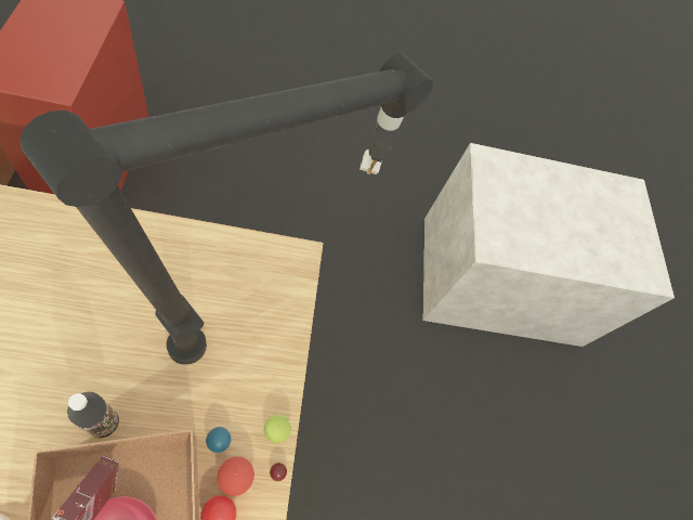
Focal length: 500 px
[request] Give me the depth of the bottle at (92,414).
A: 2.046 meters B: 0.993 meters
[reply] B
[request] How much distance separates the camera from the ball at (218,439)?
A: 2.695 meters B: 0.723 meters C: 1.738 meters D: 1.121 meters
[reply] D
[request] What's the depth of the surface at (185,104) in this frame?
A: 1.597 meters B: 2.424 meters
[reply] B
[request] Checking: how far is the surface at (7,351) from my camera right now?
A: 1.972 meters B: 5.554 meters C: 3.310 meters D: 1.175 meters
[reply] D
[request] how far away is the surface at (422,235) from the camera in this shot
A: 0.927 meters B: 2.327 meters C: 1.468 meters
[reply] B
[request] how about the surface at (52,457), is it farther than 1.8 meters from the camera
A: No B: Yes
[reply] A
